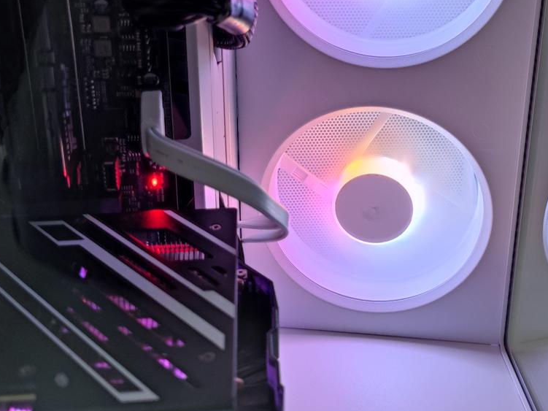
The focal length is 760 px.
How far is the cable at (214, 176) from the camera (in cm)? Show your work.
Opposite edges: (140, 104), (284, 238)
Real span: about 8.2 cm
Span in pixels = sqrt((284 - 140)^2 + (238 - 104)^2) = 197 px
Depth = focal length * real span / span in pixels = 760 * 8.2 / 197 = 31.6 cm
